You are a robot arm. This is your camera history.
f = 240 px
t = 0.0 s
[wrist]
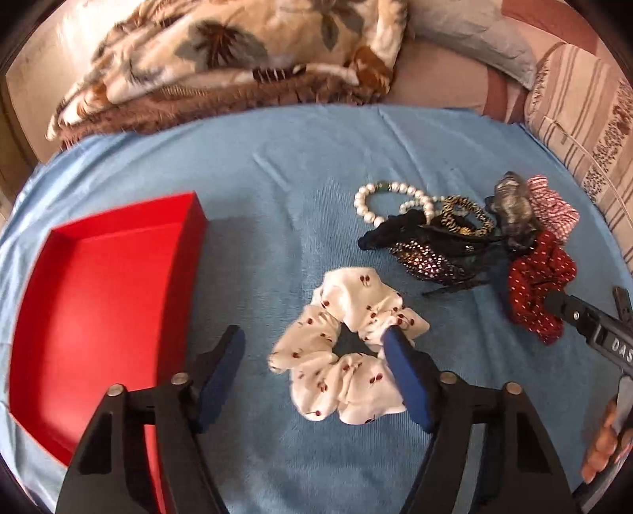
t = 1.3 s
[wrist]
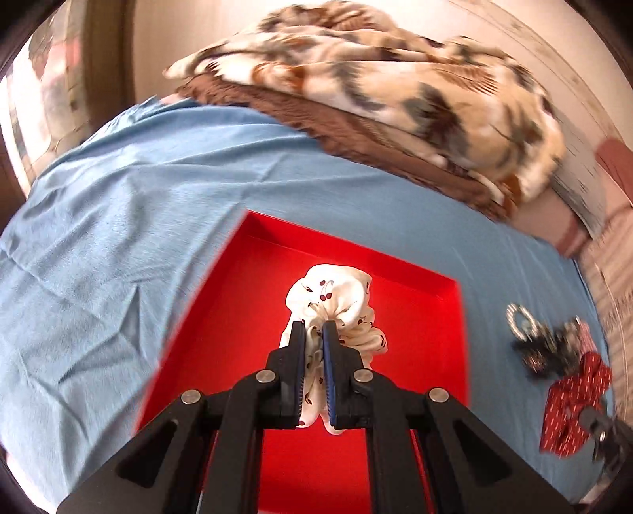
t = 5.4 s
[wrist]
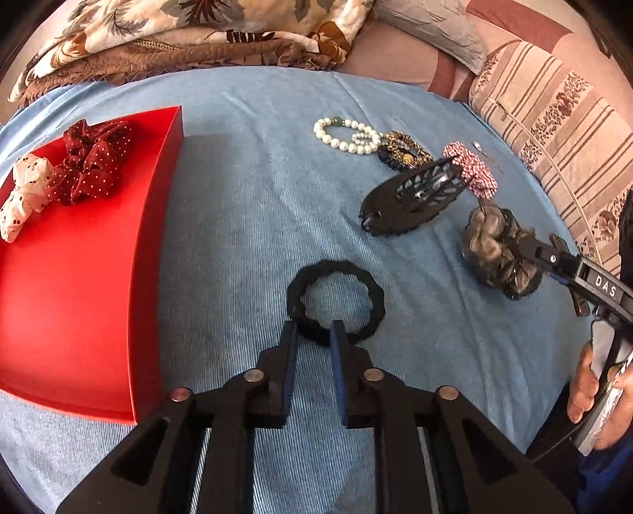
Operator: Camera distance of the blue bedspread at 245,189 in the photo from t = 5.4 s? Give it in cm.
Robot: Looks like 17.3 centimetres.
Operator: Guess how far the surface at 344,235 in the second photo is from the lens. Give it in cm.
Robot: Depth: 28.6 centimetres.
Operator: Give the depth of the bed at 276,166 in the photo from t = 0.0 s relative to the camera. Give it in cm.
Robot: Depth: 24.6 centimetres.
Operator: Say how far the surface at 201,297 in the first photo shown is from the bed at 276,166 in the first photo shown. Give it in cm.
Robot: It's about 15.8 centimetres.
